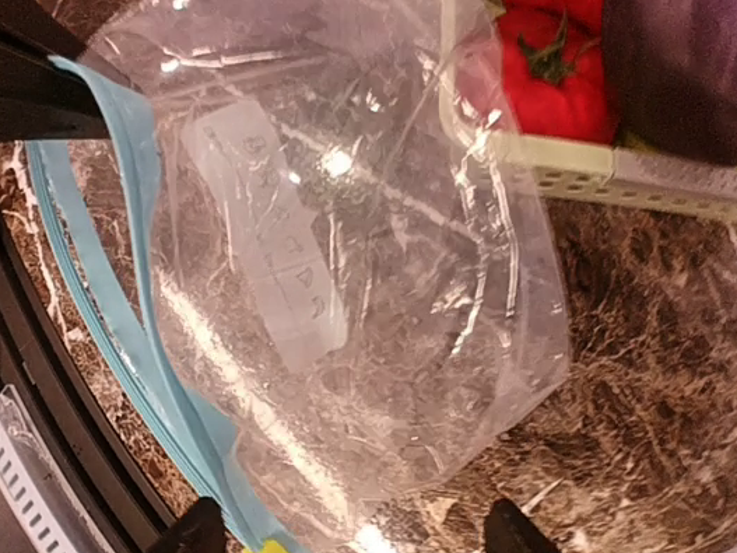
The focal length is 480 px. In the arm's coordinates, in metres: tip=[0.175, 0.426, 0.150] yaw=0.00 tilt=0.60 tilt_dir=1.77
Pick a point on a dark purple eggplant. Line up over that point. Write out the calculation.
Dark purple eggplant: at (694, 14)
Going straight down, the gripper lands at: (393, 424)
Gap right in the picture ~ 0.103 m
Gap up in the picture ~ 0.132 m
Picture right, in the arm's axes = (cos(yaw), sin(yaw)) = (cos(0.00), sin(0.00)) = (1.000, 0.000)
Picture up, in the arm's axes = (-sin(yaw), cos(yaw)) = (0.000, 1.000)
Move = gap right * picture right + gap up * picture up = 0.103 * (1.000, 0.000) + 0.132 * (0.000, 1.000) = (0.103, 0.132) m
New position = tip + move = (0.175, 0.426) + (0.103, 0.132) = (0.278, 0.558) m
Distance to move = sqrt(0.103**2 + 0.132**2) = 0.167 m
Lined up to begin with (within 0.02 m)? 0.167 >= 0.02, so no
